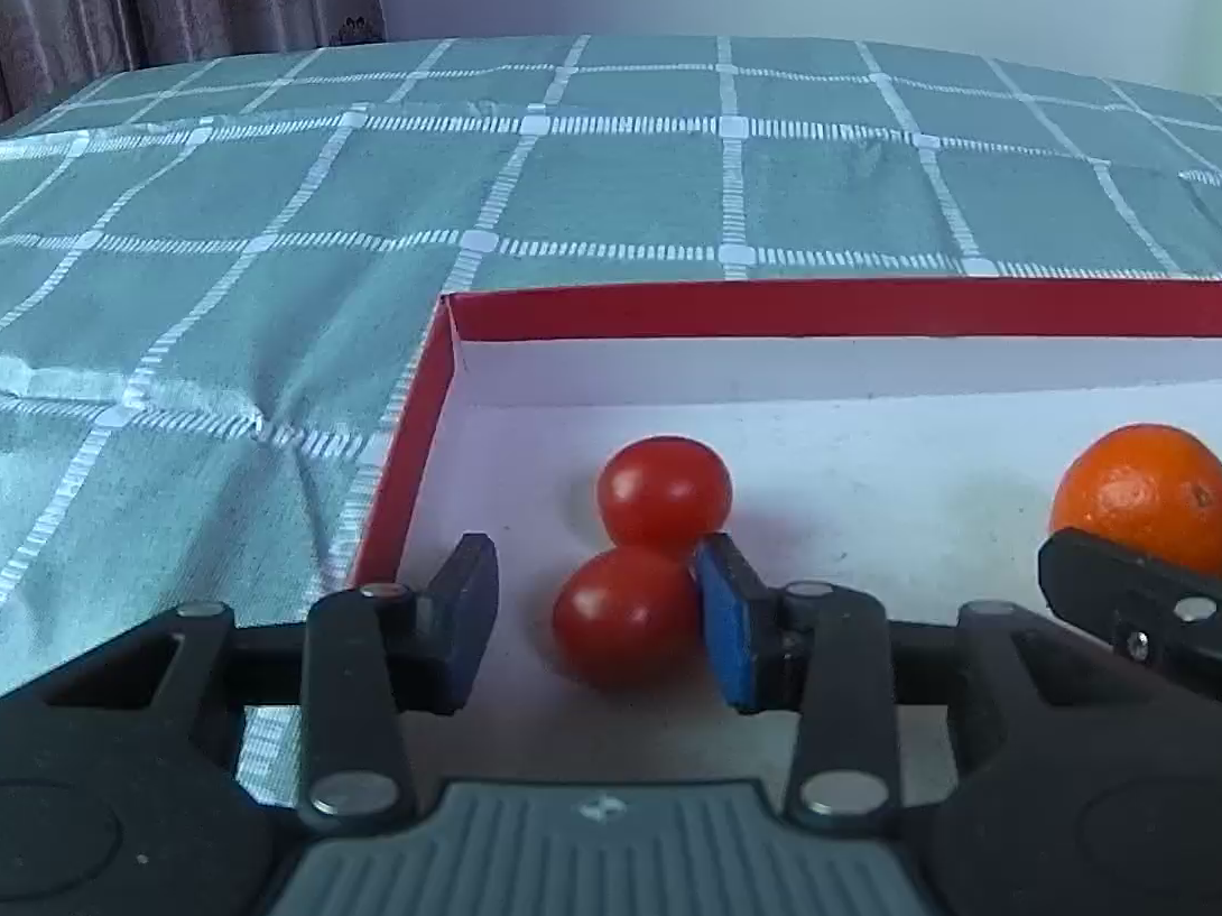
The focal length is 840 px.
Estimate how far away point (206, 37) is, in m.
0.84
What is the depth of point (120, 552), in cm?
17.8
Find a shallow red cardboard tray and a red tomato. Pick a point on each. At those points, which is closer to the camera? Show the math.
Shallow red cardboard tray: pixel (895, 427), depth ≈ 20.4 cm
Red tomato: pixel (665, 489), depth ≈ 16.3 cm
Depths: 16.3 < 20.4
Closer to the camera: red tomato
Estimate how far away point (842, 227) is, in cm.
30.0
